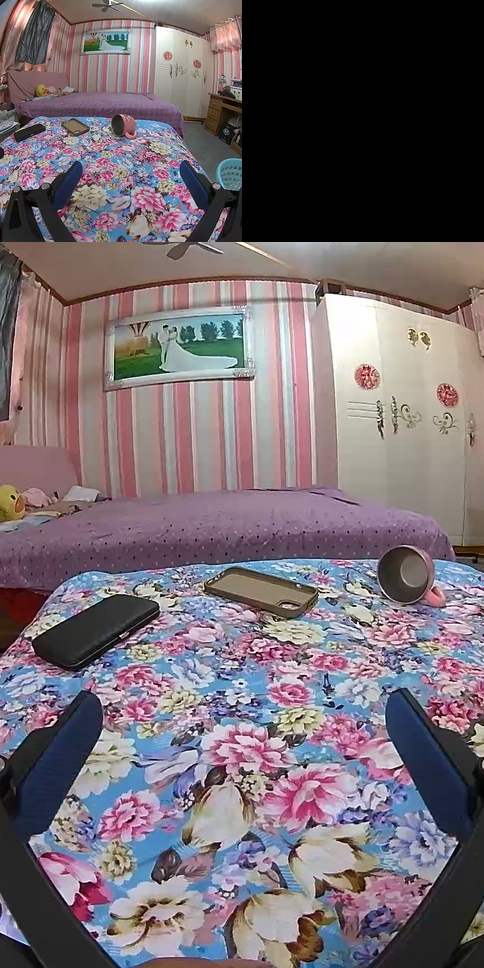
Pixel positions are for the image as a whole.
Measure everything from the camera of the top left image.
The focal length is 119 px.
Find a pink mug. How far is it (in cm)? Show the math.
Pixel: (123, 125)
Edge pixels: (111, 123), (135, 128)
Size in pixels = √((135 − 111)² + (128 − 123)²) = 25 px
True size ≈ 9.4 cm
Depth = focal length × true size / size in pixels = 119 × 9.4 / 25 = 44.7 cm
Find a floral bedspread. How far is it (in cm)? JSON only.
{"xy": [110, 163], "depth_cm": 27.6}
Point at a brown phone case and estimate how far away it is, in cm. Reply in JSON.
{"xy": [75, 126], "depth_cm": 47.2}
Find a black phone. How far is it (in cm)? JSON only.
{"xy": [29, 132], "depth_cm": 35.9}
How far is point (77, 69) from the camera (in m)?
2.71
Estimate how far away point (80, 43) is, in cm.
244.0
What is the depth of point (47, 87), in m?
1.87
